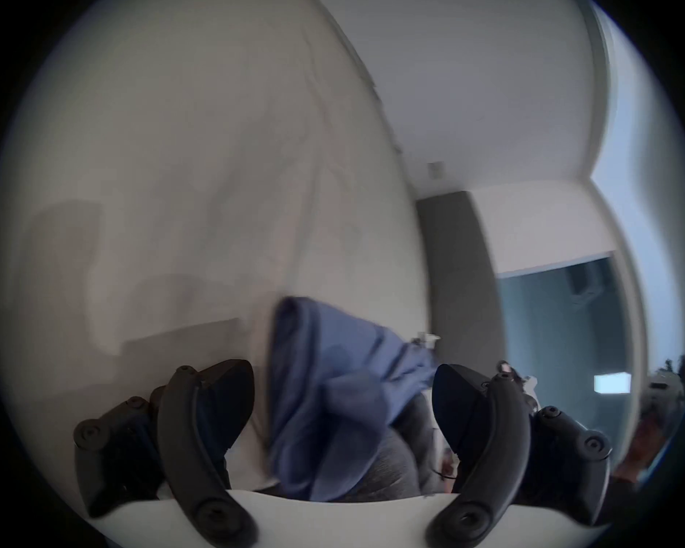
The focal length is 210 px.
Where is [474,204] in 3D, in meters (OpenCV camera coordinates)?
(1.103, -0.588, 1.445)

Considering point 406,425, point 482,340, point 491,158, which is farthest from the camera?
point 491,158

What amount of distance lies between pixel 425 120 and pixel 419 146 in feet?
0.724

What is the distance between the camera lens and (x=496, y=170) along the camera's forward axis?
4.146 feet

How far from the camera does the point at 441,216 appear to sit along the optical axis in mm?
1488

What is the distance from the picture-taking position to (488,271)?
1152 millimetres

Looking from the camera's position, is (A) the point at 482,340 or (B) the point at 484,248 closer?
(A) the point at 482,340

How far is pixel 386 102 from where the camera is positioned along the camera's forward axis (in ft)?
3.235

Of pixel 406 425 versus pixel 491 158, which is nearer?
pixel 406 425

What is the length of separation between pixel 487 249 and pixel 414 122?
100.6 cm

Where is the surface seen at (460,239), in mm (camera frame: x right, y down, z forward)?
(861, -255, 1336)

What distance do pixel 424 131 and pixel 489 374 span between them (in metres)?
1.598

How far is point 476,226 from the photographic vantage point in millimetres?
1319

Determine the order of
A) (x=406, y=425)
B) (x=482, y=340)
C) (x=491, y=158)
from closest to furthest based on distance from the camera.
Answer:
1. (x=406, y=425)
2. (x=482, y=340)
3. (x=491, y=158)

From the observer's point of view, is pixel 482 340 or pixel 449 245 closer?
pixel 482 340

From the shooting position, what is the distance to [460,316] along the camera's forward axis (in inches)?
44.28

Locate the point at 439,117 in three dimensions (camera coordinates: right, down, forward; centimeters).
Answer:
(63.5, -103.9, 100.9)

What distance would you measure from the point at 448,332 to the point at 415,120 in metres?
1.384

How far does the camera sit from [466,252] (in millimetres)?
1278

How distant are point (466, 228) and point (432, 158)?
23.56 inches

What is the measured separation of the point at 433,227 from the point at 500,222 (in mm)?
578

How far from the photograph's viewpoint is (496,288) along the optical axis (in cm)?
108.3

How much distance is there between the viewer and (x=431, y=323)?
3.888 ft
